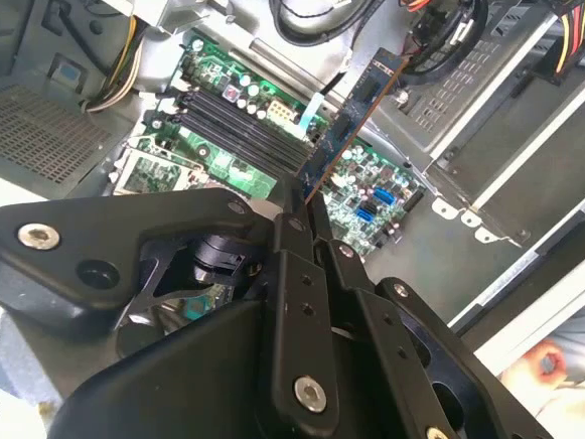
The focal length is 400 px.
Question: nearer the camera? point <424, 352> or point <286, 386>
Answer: Point <286, 386>

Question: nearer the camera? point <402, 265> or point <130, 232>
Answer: Point <130, 232>

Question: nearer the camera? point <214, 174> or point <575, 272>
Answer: Point <575, 272>

